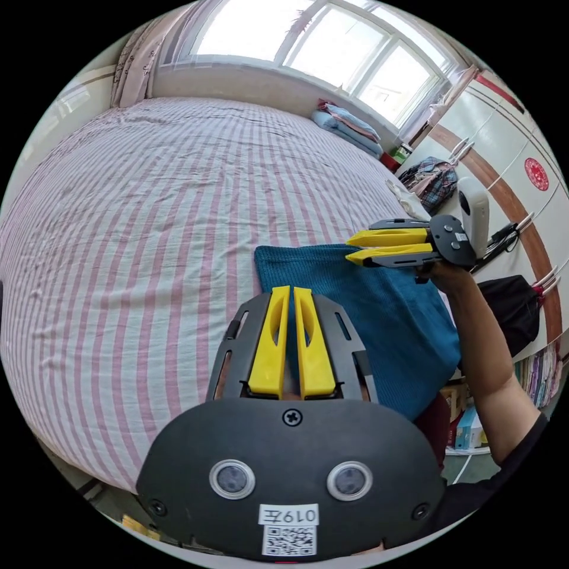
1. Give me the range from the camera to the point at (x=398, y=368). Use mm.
about 290 mm
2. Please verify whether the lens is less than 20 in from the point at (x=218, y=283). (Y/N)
Y
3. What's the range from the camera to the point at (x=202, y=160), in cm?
about 41 cm
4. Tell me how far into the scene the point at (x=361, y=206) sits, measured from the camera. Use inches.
about 24 in
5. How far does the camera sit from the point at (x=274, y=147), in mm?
about 600 mm
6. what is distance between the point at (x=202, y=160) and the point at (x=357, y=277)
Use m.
about 0.58 m
